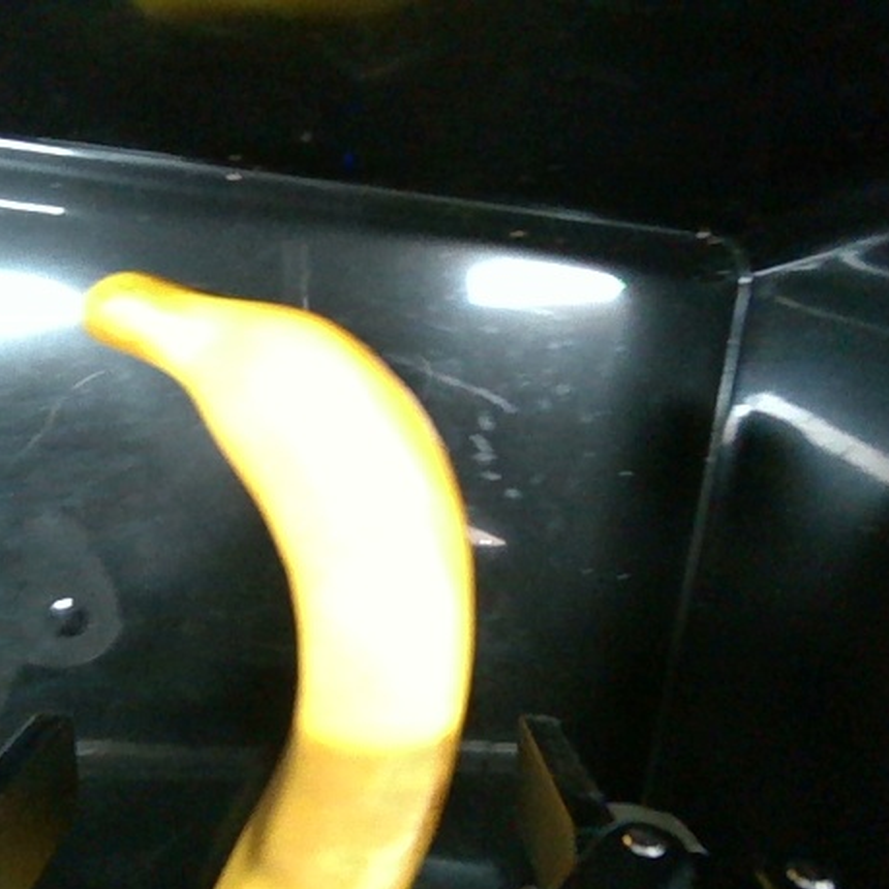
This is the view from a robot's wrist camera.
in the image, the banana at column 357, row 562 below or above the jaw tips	above
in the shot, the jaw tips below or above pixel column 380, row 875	above
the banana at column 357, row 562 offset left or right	right by 0.013 m
